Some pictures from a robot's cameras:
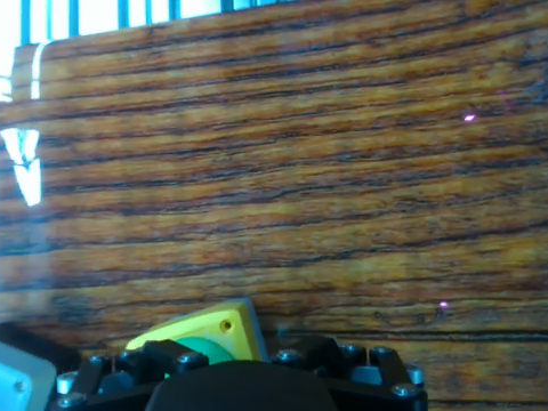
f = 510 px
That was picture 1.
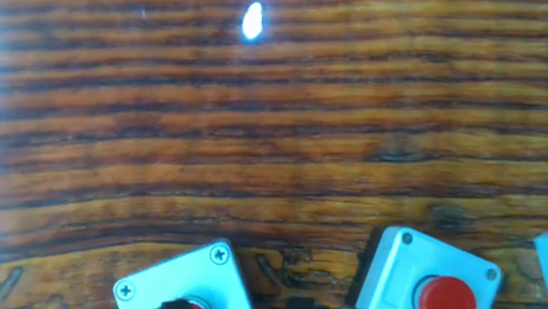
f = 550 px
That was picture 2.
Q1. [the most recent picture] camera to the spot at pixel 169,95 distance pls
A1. 42.7 centimetres

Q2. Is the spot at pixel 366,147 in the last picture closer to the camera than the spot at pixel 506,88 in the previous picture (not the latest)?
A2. Nope

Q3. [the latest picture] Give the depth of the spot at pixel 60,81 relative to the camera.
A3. 42.1 centimetres

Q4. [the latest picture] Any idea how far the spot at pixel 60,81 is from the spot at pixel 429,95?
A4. 28.7 centimetres

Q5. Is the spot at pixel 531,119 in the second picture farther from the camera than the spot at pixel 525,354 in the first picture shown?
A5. Yep

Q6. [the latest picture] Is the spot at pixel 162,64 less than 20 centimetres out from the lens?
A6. Nope

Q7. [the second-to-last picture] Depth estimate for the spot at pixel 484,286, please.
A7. 34.8 centimetres

